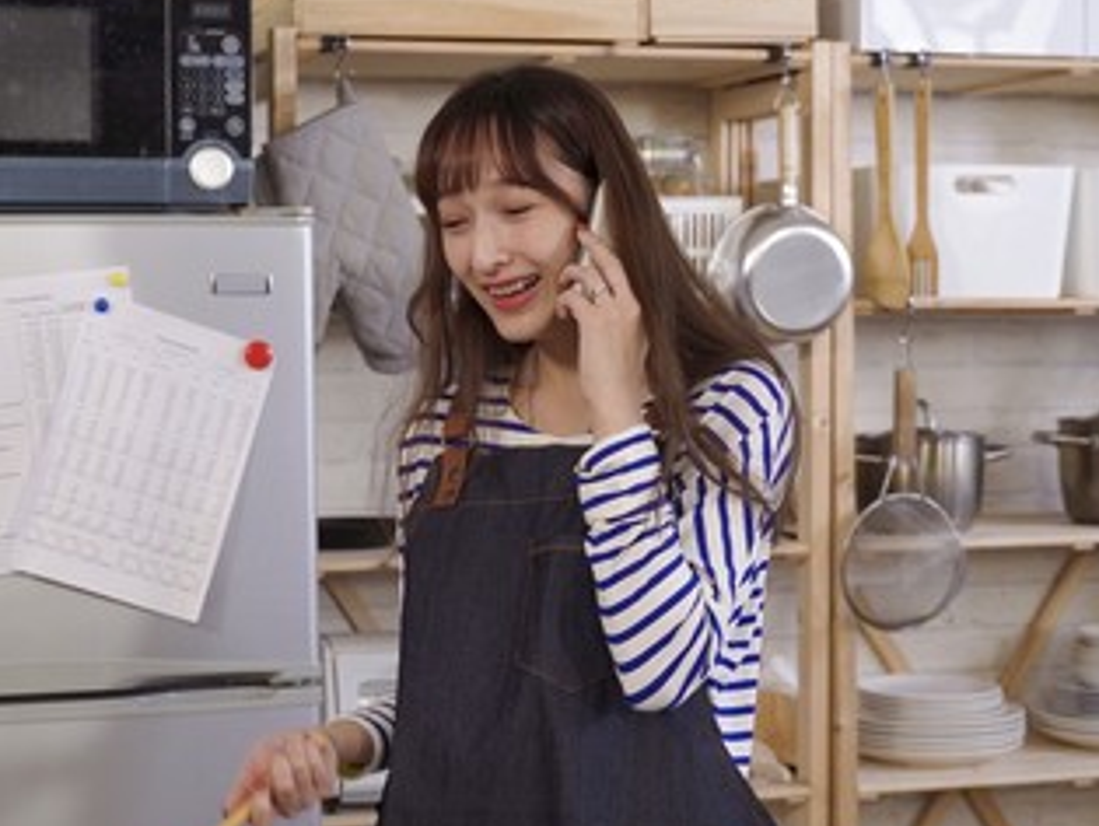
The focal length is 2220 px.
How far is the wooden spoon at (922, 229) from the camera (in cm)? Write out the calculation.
Edge pixels: (916, 55), (925, 299)
Physical span across the view ≈ 36.2 cm
Span in the image = √((925 - 916)² + (299 - 55)²) = 244 px
Distance from the camera = focal length × physical span / span in the image = 2220 × 36.2 / 244 = 329.4 cm
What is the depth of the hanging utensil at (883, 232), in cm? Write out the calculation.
Edge pixels: (885, 54), (885, 310)
Physical span across the view ≈ 37.8 cm
Span in the image = 310 - 54 = 256 px
Distance from the camera = focal length × physical span / span in the image = 2220 × 37.8 / 256 = 327.8 cm
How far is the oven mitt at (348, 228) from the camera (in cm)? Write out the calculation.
Edge pixels: (303, 121), (406, 372)
Physical span across the view ≈ 36.1 cm
Span in the image = √((406 - 303)² + (372 - 121)²) = 271 px
Distance from the camera = focal length × physical span / span in the image = 2220 × 36.1 / 271 = 295.7 cm
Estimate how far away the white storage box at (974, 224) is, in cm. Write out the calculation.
Edge pixels: (896, 225), (1069, 225)
Physical span across the view ≈ 26.3 cm
Span in the image = 1069 - 896 = 173 px
Distance from the camera = focal length × physical span / span in the image = 2220 × 26.3 / 173 = 337.5 cm
